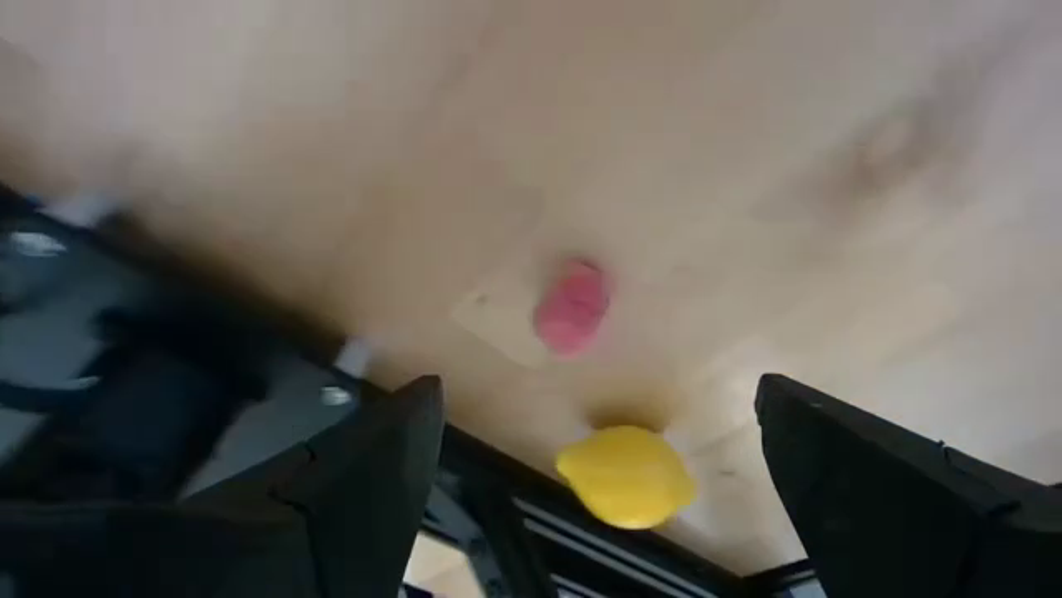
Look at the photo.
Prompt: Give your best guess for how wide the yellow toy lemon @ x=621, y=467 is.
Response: 4.4 centimeters

